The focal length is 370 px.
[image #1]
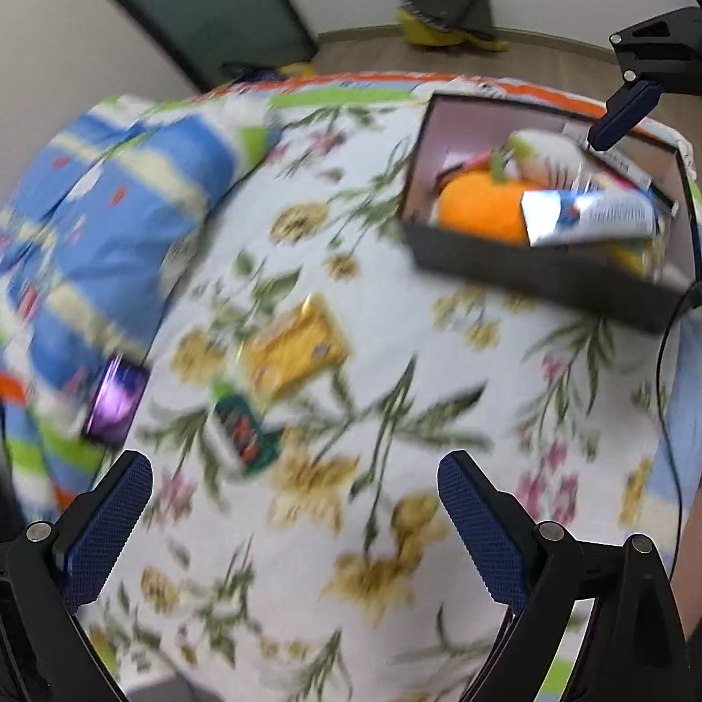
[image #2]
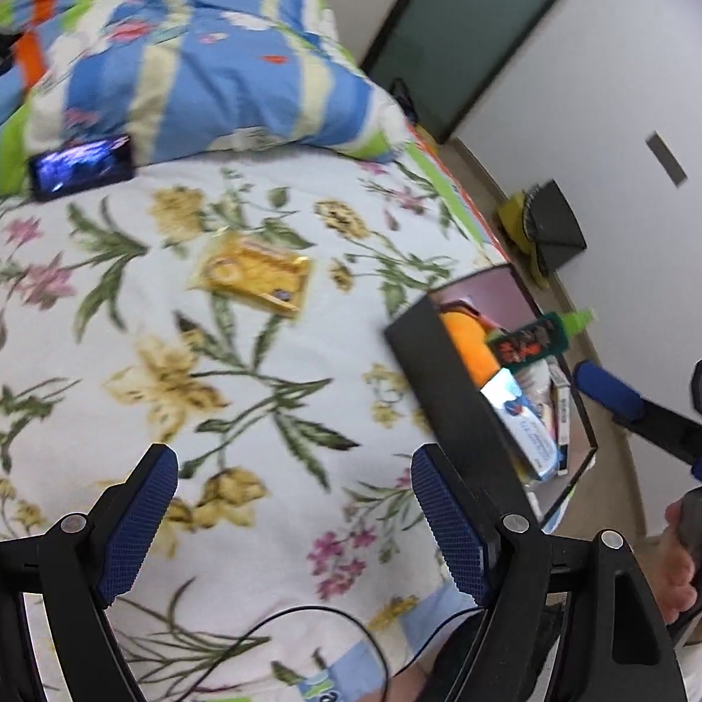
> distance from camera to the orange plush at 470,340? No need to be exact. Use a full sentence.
From where the picture was taken, the orange plush at 470,340 is about 41 cm away.
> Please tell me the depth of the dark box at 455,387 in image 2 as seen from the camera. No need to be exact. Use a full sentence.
As far as I can tell, the dark box at 455,387 in image 2 is 41 cm from the camera.
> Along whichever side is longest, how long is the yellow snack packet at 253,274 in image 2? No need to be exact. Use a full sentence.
The actual length of the yellow snack packet at 253,274 in image 2 is close to 14 cm.
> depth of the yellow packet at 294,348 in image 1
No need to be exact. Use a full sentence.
In camera coordinates, the yellow packet at 294,348 in image 1 has a depth of 45 cm.
